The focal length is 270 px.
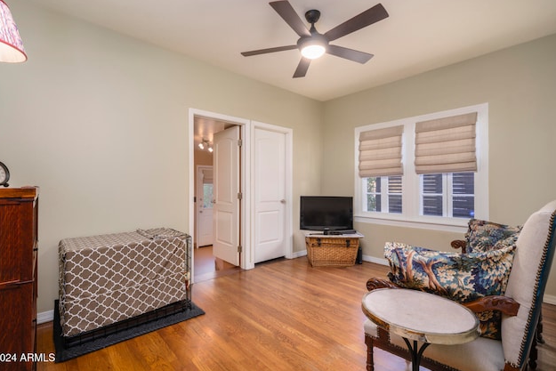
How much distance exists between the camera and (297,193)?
4662mm

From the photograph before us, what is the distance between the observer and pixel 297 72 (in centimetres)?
293

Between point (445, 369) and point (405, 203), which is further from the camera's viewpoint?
point (405, 203)

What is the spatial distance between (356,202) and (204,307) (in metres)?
2.94

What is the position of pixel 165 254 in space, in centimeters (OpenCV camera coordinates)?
(-103, 63, 247)

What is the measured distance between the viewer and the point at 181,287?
2.59 meters

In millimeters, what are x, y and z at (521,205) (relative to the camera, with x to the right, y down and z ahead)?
(2738, 219, 3045)

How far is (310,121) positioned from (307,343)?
3702mm

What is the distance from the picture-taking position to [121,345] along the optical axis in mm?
2065

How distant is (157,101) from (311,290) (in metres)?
2.80

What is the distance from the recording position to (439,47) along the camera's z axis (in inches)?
122

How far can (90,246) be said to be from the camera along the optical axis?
2155 mm

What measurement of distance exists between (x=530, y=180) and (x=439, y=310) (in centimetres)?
278

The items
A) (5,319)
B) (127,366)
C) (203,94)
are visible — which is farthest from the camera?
(203,94)

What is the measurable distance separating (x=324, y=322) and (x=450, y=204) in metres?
2.45

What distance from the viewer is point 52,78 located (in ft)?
8.01

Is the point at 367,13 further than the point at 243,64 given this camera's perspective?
No

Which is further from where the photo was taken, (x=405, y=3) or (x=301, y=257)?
(x=301, y=257)

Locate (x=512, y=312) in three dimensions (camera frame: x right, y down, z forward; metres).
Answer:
(1.02, 0.55, 1.18)

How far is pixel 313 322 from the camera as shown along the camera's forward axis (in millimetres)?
2406

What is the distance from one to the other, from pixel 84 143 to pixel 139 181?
0.60 m

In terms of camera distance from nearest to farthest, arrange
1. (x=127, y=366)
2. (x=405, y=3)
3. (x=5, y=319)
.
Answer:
(x=5, y=319), (x=127, y=366), (x=405, y=3)

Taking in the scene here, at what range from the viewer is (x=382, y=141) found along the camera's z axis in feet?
13.8
